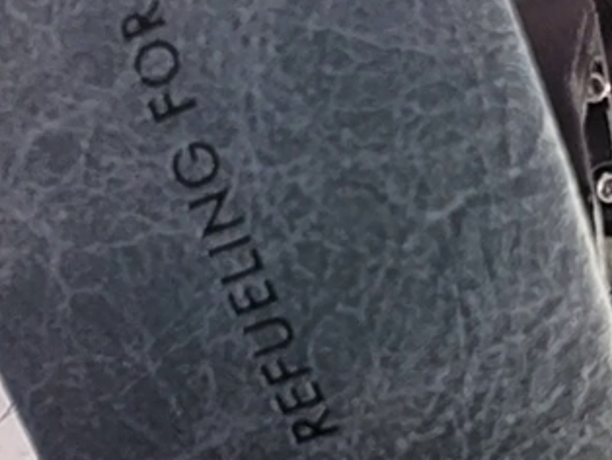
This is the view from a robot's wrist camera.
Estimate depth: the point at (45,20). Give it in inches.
2.5 in
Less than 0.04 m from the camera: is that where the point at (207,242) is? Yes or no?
no
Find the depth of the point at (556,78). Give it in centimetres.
11.8 cm
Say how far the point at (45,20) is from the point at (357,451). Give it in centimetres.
5.6 cm
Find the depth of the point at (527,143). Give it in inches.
2.5 in
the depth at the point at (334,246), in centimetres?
6.5 cm
